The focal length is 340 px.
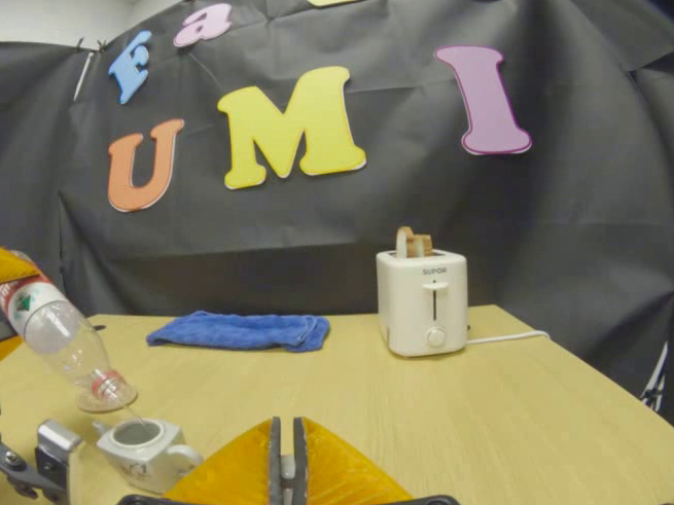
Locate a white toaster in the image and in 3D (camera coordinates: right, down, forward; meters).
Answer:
[421, 303], at (0.122, 0.081, 0.454)

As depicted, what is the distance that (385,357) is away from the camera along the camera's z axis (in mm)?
482

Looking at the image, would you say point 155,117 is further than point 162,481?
Yes

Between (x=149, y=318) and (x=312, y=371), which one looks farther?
(x=149, y=318)

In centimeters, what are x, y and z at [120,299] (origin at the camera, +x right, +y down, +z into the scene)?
(-68.5, 16.3, 87.3)

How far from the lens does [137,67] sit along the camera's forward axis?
914mm

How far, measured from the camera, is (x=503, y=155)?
58.0cm

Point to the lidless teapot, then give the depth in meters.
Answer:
(145, 444), 0.162 meters

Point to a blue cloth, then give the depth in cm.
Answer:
(240,330), 59.1 cm

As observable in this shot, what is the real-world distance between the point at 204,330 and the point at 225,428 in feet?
1.091

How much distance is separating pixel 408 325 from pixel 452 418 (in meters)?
0.191

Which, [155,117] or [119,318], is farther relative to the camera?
[155,117]

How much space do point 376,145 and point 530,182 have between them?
34.0 cm

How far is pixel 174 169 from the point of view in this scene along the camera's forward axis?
837mm

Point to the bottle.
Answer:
(61, 345)

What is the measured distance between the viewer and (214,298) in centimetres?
79.1

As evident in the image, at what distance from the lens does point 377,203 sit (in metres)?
0.679

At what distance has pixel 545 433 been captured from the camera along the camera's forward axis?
21.9 centimetres

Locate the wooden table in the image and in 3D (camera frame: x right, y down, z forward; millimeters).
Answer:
(505,411), at (187, 184, 277)

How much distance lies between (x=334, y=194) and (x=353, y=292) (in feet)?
0.809

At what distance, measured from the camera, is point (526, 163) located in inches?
22.41

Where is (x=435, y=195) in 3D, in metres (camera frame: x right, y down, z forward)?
(0.204, -0.132, 0.645)
